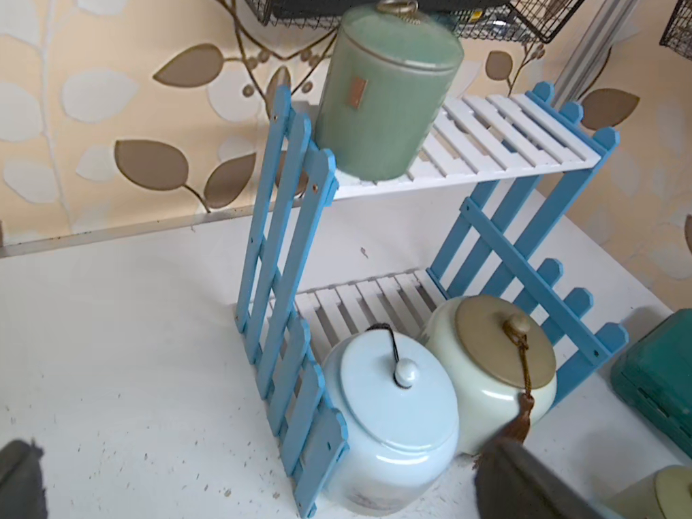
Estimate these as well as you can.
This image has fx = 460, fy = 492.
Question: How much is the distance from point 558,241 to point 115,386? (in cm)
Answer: The distance is about 72.8 cm.

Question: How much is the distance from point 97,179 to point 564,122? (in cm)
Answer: The distance is about 51.8 cm.

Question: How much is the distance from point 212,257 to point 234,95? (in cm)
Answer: The distance is about 20.1 cm.

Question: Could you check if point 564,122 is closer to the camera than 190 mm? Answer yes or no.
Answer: No

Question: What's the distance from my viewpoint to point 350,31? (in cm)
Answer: Roughly 26.8 cm.

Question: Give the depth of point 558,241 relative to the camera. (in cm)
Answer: Its depth is about 85.2 cm.

